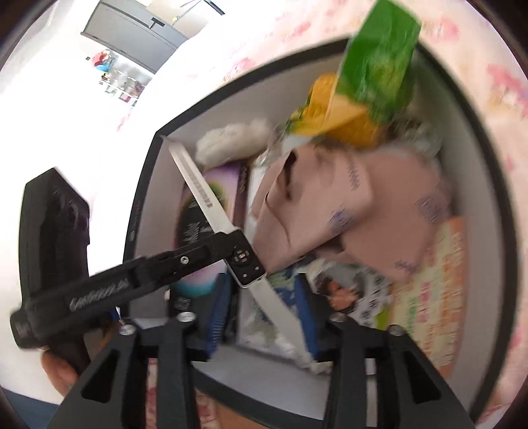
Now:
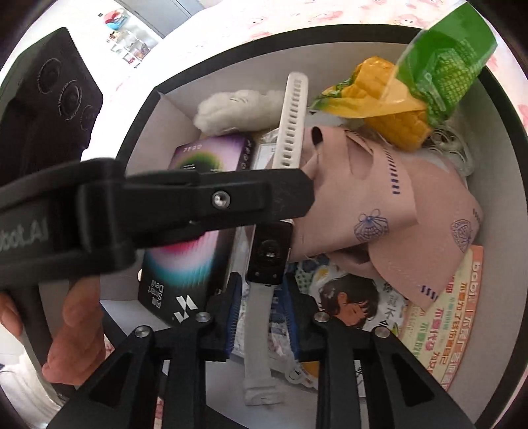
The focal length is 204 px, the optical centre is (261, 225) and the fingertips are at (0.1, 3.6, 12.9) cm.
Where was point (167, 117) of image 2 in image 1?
[171, 156]
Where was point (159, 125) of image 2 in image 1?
[166, 164]
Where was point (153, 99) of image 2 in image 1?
[157, 143]
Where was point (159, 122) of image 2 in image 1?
[165, 161]
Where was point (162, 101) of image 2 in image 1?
[165, 143]
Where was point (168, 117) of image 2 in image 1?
[172, 155]
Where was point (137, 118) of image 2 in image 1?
[146, 161]
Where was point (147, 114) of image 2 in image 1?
[154, 156]
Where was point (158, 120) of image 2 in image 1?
[164, 159]
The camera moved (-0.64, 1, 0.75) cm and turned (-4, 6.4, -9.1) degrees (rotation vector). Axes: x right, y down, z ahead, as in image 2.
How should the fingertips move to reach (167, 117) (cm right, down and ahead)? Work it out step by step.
In image 1: (171, 156)
Lens distortion: too large to triangulate
Depth by eye ≈ 22.5 cm
Right of the camera ≈ -12.8 cm
Down from the camera ≈ -14.5 cm
From the fingertips = (right, down, depth) - fingertips = (-12.8, -14.5, 22.5) - (0.1, 3.6, 12.9) = (-12.9, -18.1, 9.6) cm
Would closing now pinch that exact spot? no
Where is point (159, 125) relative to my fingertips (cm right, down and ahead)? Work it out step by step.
In image 1: (166, 164)
Lens distortion: too large to triangulate
Depth by eye ≈ 21.9 cm
Right of the camera ≈ -13.4 cm
Down from the camera ≈ -13.1 cm
From the fingertips = (right, down, depth) - fingertips = (-13.4, -13.1, 21.9) - (0.1, 3.6, 12.9) = (-13.5, -16.7, 9.0) cm
Would closing now pinch that exact spot? no
